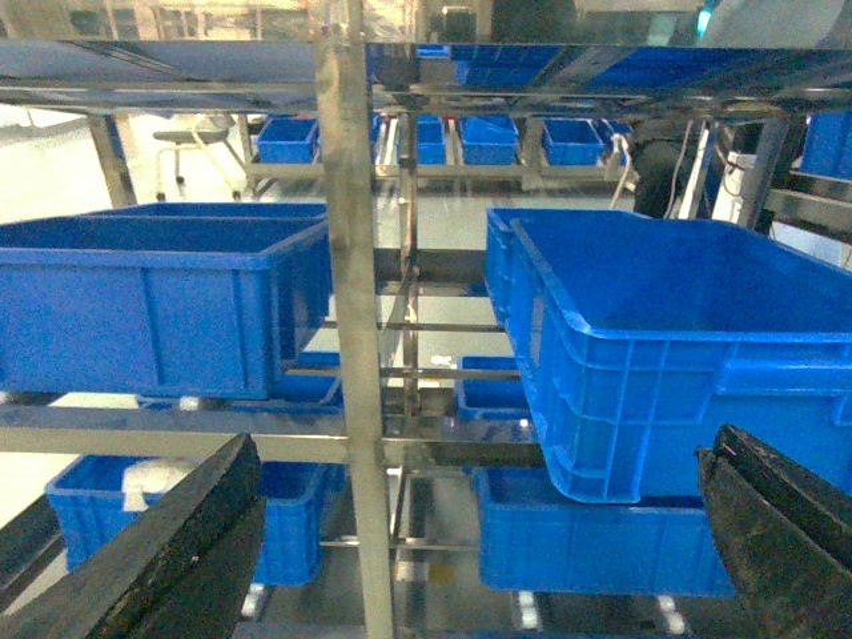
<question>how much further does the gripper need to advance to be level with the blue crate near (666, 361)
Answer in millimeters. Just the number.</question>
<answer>257</answer>
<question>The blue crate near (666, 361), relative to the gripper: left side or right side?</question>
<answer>right</answer>
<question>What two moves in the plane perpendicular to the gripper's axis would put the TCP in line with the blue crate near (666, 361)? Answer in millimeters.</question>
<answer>164 to the right, 152 down</answer>
